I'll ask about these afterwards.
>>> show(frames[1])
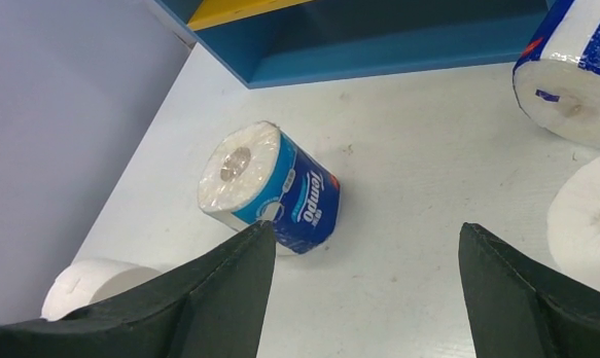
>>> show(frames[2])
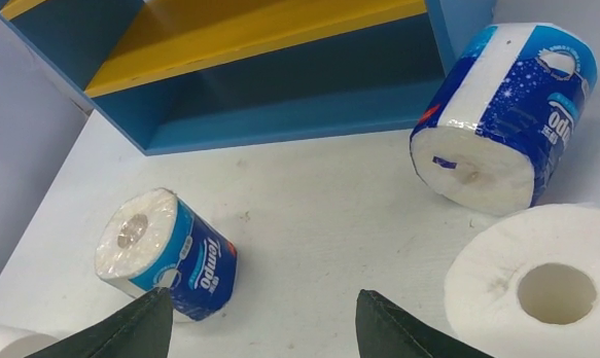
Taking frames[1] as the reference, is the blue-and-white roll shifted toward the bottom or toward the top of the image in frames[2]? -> toward the bottom
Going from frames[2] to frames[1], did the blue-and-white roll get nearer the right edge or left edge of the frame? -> right edge
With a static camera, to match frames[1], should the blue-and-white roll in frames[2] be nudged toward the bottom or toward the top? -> toward the top
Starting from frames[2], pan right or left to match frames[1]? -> left
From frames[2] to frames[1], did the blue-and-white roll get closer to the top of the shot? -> yes
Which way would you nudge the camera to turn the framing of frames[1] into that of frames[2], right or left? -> right
